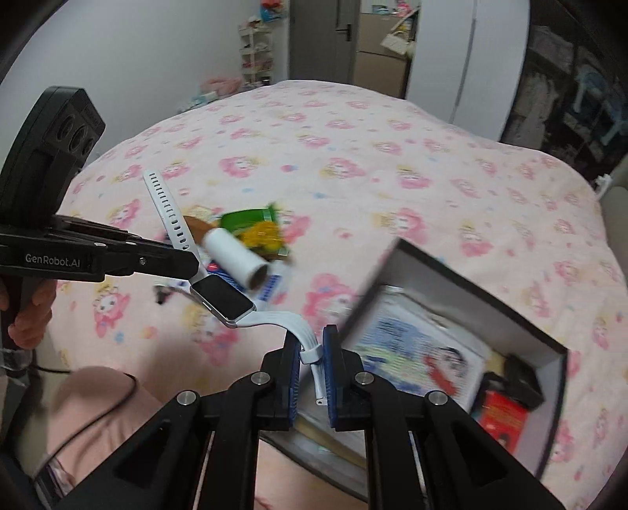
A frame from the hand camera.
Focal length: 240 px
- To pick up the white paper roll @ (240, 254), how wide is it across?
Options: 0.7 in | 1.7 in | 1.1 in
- 1.7 in
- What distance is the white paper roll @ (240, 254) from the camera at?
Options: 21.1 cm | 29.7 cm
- 29.7 cm
